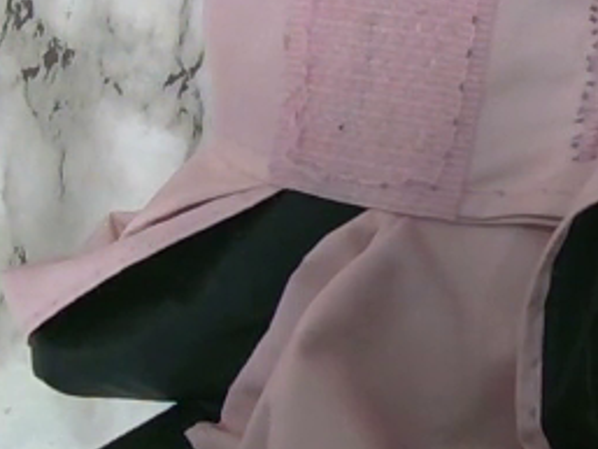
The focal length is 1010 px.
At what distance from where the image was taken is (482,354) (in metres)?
0.08

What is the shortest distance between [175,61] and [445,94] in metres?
0.07

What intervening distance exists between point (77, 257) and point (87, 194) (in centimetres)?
5.0

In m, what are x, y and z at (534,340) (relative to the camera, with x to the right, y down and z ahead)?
(0.019, 0.009, 0.078)

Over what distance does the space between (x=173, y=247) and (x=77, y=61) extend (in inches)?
2.45

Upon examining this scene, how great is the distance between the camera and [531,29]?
84 millimetres

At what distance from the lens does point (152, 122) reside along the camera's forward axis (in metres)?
0.16

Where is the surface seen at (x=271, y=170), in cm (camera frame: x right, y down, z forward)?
(-0.2, -0.5, 9.5)

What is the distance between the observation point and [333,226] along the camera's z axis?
92mm

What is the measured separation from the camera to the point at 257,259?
9.8cm

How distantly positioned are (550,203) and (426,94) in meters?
0.01

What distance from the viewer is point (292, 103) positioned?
0.302ft

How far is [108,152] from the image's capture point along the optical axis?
16.0 centimetres

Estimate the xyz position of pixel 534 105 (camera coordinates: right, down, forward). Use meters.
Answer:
(0.020, -0.010, 0.085)

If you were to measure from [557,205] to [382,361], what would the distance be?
20 mm

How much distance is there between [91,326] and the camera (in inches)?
4.40

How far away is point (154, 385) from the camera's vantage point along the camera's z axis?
0.354ft

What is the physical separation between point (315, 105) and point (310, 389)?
2.5 centimetres
